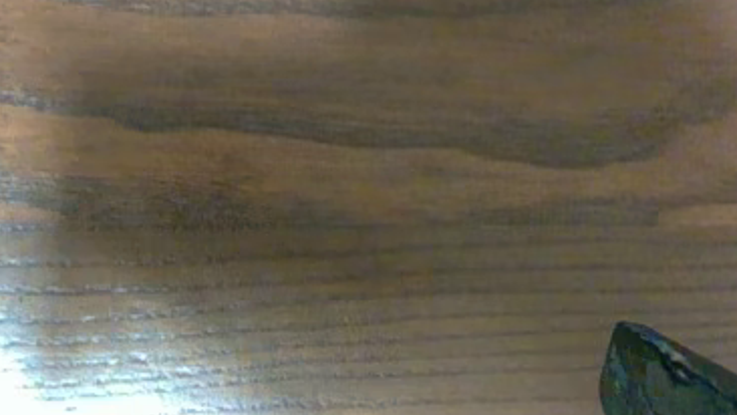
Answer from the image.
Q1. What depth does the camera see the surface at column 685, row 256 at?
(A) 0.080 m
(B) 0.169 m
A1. (B)

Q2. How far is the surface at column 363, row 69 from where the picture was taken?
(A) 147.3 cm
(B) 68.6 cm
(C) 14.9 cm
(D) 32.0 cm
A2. (C)

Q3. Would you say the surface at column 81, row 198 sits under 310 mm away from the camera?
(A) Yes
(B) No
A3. (A)

